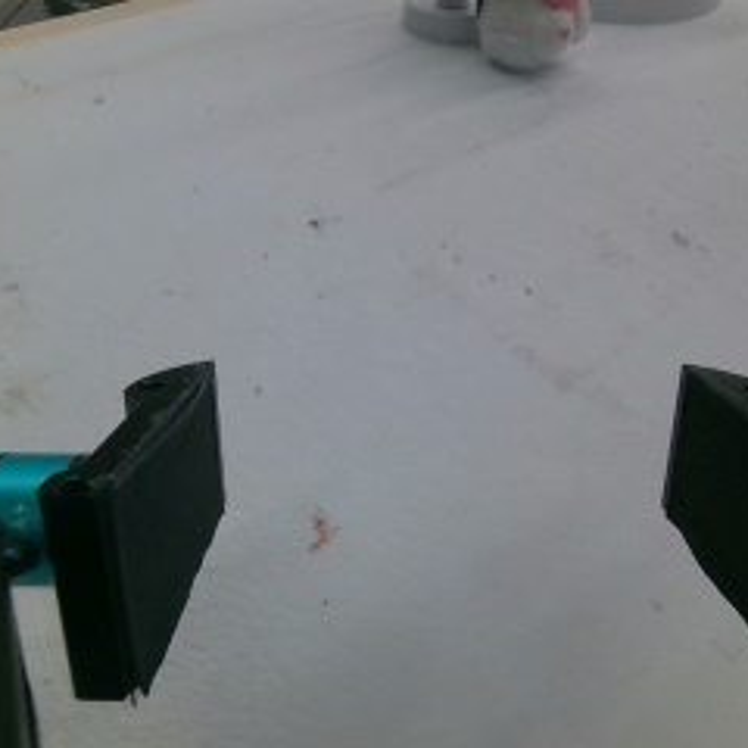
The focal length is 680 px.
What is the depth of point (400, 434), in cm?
20.0
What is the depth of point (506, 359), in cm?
22.1
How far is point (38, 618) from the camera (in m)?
0.160
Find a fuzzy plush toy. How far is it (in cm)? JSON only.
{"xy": [509, 38], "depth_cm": 34.8}
